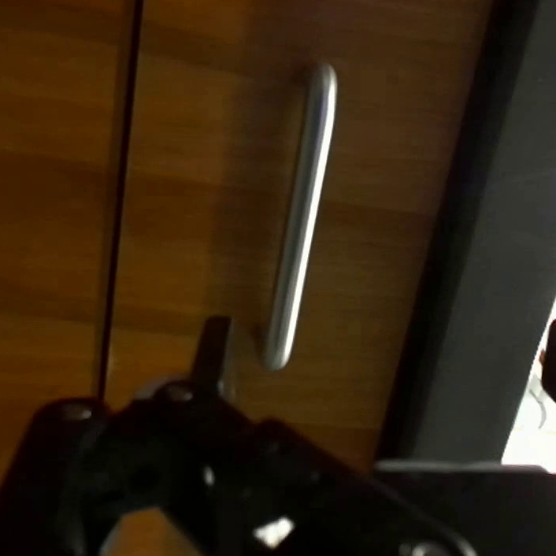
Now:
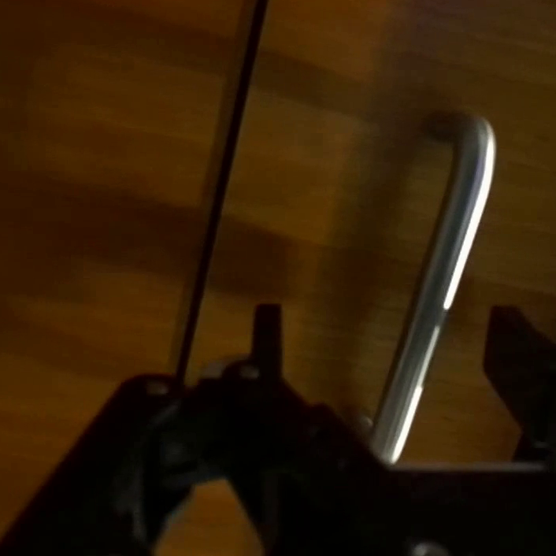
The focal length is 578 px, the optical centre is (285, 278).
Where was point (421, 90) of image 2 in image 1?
[283, 46]
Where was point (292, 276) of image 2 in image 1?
[195, 214]
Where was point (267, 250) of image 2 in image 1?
[170, 193]
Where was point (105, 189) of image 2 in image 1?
[23, 150]
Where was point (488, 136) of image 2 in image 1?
[330, 80]
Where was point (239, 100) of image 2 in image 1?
[130, 65]
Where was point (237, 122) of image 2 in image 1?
[131, 84]
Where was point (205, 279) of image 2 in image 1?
[121, 222]
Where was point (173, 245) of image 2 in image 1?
[89, 195]
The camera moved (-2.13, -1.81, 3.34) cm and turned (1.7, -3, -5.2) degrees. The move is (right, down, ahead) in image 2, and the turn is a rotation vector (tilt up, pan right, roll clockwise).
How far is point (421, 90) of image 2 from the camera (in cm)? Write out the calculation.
In image 1: (283, 46)
Lens distortion: small
Without the rotation = (283, 46) rotated by (-1.7, 3, 5.2) degrees = (333, 67)
Shift in x = 333 - 421 = -88 px
Pixels from centre = 333 - 285 = 48 px
Depth = (focal length * move right - pixels from centre * move ahead) / shift = (578 * (-2.13) - 48 * 3.34) / (-88) = (-1231.14 - 160.32) / (-88) = -1391.46 / (-88) = 15.8 cm
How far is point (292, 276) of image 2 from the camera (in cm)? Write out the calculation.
In image 1: (195, 214)
Lens distortion: small
Without the rotation = (195, 214) rotated by (-1.7, 3, 5.2) degrees = (231, 225)
Shift in x = 231 - 292 = -61 px
Pixels from centre = 231 - 285 = -54 px
Depth = (focal length * move right - pixels from centre * move ahead) / shift = (578 * (-2.13) - (-54) * 3.34) / (-61) = (-1231.14 - (-180.36)) / (-61) = -1050.78 / (-61) = 17.2 cm
